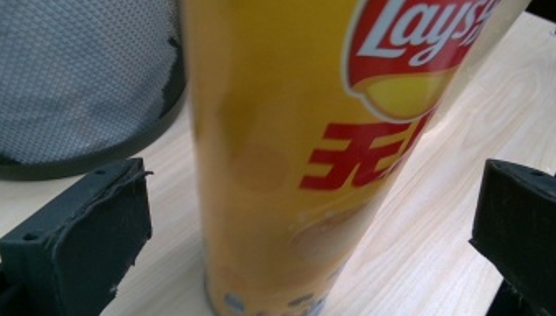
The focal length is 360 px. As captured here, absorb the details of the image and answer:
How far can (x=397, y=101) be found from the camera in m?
0.077

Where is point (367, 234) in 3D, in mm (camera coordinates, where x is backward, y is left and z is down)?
(-230, -58, 49)

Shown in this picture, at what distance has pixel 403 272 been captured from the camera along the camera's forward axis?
21.6cm

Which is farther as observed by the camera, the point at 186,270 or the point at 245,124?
the point at 186,270

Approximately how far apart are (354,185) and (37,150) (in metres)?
0.203

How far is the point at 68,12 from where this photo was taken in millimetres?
169

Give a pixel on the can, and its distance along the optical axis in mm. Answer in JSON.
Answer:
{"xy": [303, 124], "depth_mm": 80}

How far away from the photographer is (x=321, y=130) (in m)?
0.081

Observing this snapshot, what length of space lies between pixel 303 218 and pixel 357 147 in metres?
0.030

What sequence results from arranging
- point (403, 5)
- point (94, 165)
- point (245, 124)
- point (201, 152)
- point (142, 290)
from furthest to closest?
point (94, 165) → point (142, 290) → point (201, 152) → point (245, 124) → point (403, 5)

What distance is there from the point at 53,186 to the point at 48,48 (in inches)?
3.75

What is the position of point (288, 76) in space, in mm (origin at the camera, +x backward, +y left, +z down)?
(-72, -2, -17)

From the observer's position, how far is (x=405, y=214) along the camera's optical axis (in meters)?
0.245

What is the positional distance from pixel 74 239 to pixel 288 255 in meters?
0.071

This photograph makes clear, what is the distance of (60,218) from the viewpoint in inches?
2.56

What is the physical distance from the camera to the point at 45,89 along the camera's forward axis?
188mm

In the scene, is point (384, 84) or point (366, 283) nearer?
point (384, 84)

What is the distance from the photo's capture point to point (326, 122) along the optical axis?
0.079 m
